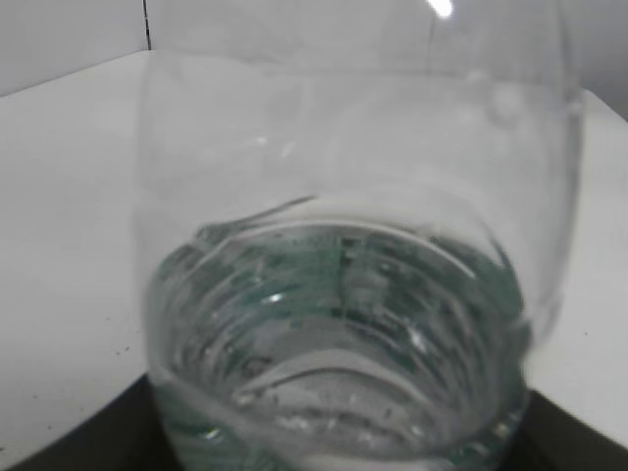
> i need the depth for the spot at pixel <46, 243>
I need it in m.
0.253 m
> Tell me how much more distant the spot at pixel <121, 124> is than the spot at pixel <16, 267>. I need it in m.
0.179 m
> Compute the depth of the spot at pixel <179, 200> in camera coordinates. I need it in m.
0.293 m
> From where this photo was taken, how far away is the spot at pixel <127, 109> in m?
0.446 m
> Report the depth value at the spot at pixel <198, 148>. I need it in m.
0.359 m
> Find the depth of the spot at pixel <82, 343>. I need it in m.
0.195 m
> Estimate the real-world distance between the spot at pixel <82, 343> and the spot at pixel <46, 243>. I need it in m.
0.083 m
